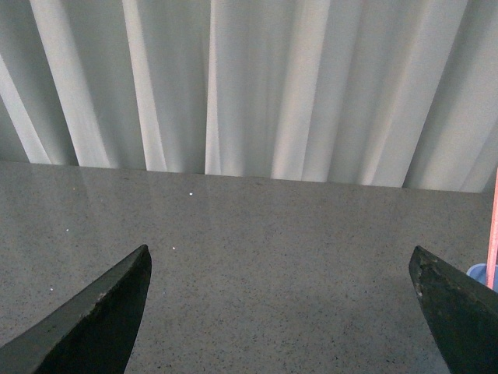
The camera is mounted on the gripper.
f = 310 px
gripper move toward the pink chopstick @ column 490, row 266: right 0.246m, down 0.161m and forward 0.163m
